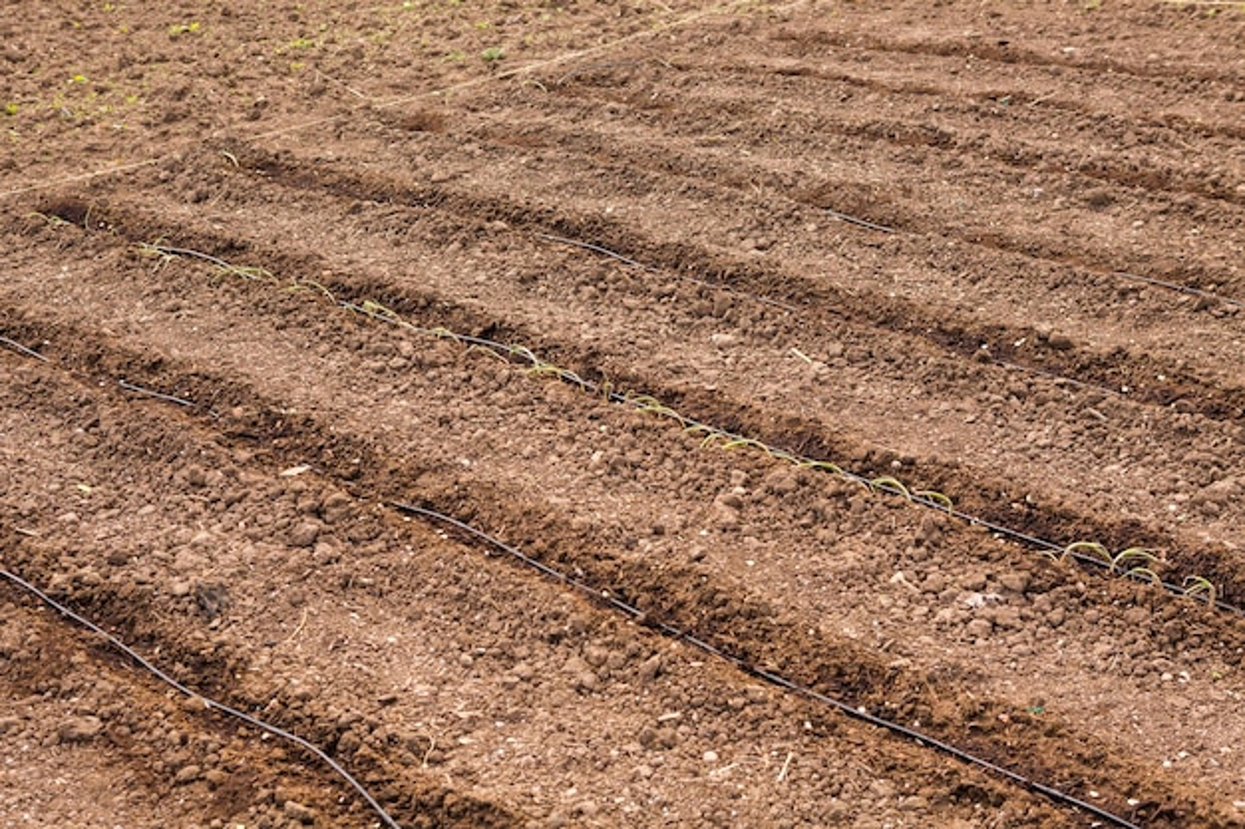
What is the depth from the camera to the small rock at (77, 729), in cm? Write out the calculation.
Opposite edges: (57, 730), (102, 728)
Physical span parallel to the image plane ~ 12.1 cm
Apparent span = sqrt((102 - 57)**2 + (730 - 728)**2) = 45 px
Focal length ~ 1520 px
Distance = focal length * physical span / apparent span = 1520 * 12.1 / 45 = 408.7 cm
